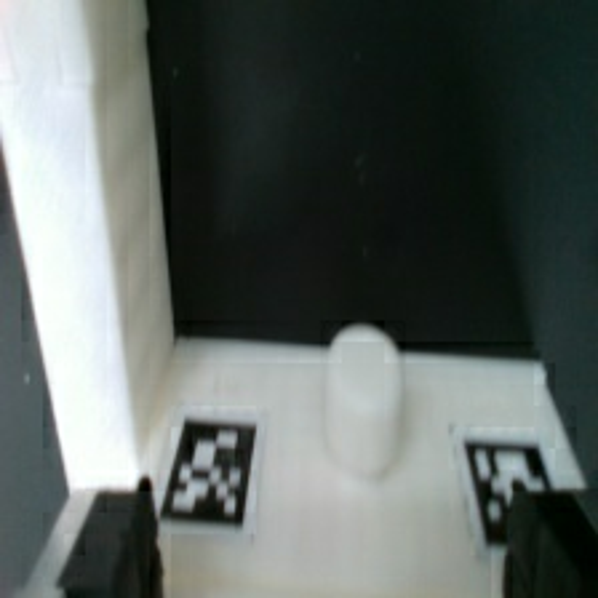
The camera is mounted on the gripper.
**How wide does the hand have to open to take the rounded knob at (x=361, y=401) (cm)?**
1.8 centimetres.

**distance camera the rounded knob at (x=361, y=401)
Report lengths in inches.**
4.0 inches.

